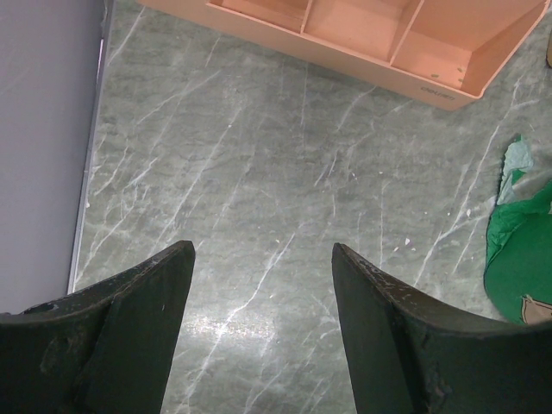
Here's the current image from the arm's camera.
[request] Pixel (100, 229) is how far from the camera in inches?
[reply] Roughly 12.6 inches.
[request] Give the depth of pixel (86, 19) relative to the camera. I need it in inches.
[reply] Approximately 12.6 inches.
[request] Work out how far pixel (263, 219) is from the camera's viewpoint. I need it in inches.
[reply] I'd estimate 12.8 inches.
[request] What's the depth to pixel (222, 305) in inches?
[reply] Somewhere near 12.8 inches.
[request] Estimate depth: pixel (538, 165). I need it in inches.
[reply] 13.0 inches, roughly.
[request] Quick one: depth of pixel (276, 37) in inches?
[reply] I'd estimate 11.6 inches.
